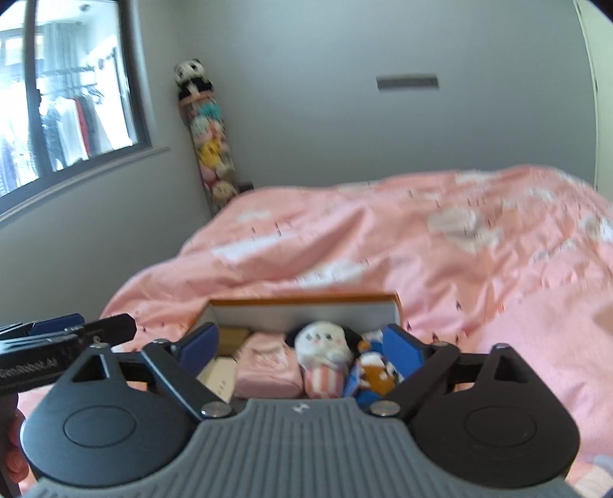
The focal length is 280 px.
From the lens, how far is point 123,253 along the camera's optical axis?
144.7 centimetres

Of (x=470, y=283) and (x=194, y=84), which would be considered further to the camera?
(x=194, y=84)

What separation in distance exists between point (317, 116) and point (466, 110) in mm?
1075

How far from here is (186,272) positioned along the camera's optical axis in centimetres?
60.9

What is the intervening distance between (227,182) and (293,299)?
193.0 cm

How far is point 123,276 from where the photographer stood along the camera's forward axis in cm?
145.0

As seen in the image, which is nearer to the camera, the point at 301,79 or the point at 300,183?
the point at 301,79

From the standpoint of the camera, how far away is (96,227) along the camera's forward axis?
4.166 ft

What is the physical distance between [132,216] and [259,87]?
1292 mm

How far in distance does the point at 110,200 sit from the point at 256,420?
173.1 centimetres

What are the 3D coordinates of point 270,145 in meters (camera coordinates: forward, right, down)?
(2.059, -0.232, -0.855)

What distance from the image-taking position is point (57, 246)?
103.0 cm

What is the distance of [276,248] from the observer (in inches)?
24.43

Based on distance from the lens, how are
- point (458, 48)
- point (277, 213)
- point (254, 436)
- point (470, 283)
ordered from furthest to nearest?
point (458, 48) → point (277, 213) → point (470, 283) → point (254, 436)

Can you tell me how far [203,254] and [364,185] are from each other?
2.156 ft

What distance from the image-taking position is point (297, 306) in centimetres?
42.0

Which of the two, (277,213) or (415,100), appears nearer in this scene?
(277,213)

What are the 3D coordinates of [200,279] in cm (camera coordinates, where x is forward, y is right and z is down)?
(59.5, -21.6, 4.6)

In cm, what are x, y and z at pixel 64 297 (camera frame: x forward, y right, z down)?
(106.1, -117.6, 19.2)

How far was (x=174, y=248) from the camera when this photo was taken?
187.2 centimetres

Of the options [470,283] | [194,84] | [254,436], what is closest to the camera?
[254,436]

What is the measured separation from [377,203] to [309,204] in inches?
14.39

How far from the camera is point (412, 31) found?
1392 mm
